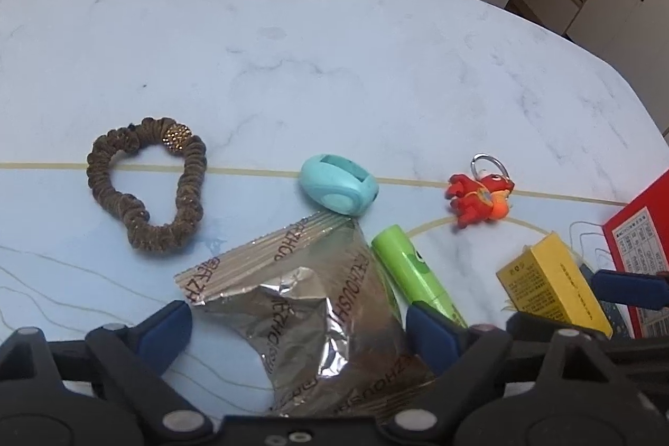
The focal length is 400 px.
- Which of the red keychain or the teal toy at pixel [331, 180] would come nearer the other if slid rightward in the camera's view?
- the teal toy
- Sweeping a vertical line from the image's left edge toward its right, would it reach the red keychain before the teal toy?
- no
